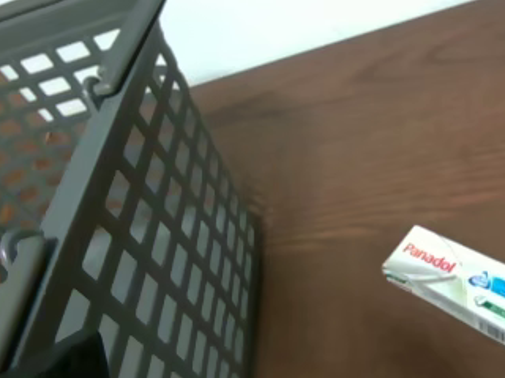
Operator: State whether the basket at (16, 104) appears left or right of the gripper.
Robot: left
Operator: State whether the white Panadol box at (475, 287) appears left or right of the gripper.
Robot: right
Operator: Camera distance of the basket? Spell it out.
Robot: forty-four centimetres
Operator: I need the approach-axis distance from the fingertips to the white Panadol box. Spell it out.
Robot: twenty-four centimetres
